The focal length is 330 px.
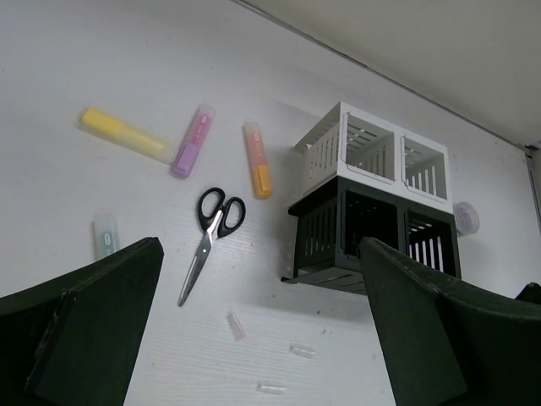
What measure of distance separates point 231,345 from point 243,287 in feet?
0.23

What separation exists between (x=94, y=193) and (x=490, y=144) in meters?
0.83

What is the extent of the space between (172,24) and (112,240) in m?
0.35

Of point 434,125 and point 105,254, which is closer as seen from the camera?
point 105,254

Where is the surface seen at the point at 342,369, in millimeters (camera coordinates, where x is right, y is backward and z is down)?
(95, -445, 218)

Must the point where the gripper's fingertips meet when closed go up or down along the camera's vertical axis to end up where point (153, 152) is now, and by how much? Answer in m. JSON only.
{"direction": "up", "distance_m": 0.087}

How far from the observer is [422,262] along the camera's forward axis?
1.491ft

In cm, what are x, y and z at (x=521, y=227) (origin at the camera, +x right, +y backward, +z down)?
(54.6, -72.0, 4.4)

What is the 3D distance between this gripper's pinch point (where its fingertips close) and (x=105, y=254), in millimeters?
278

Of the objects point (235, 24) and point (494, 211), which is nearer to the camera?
point (235, 24)

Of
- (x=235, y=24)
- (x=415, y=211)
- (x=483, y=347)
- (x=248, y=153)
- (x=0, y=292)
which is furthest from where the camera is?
(x=235, y=24)

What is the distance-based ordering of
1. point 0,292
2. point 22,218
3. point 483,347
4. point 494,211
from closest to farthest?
point 483,347, point 0,292, point 22,218, point 494,211

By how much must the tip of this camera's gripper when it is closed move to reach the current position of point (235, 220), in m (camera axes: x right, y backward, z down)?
(-0.044, -0.297, 0.001)

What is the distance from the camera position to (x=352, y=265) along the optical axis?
0.35 m

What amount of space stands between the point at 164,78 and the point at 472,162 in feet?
2.13

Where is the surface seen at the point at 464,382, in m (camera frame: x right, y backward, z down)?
(0.041, -0.070, 0.037)

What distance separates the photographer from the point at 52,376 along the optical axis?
78 millimetres

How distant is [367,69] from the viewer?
2.193ft

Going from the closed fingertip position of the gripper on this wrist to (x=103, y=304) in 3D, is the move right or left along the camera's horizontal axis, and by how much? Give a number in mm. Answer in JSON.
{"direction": "left", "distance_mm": 46}

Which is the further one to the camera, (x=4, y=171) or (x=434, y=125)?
(x=434, y=125)

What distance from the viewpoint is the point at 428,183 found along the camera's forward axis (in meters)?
0.48

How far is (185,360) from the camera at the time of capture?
0.37 metres

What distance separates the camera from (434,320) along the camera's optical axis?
0.08m

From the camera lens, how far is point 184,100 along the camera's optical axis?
472mm

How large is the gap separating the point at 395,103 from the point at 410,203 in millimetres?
343

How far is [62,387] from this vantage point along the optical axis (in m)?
0.08

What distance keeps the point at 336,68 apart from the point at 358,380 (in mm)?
533
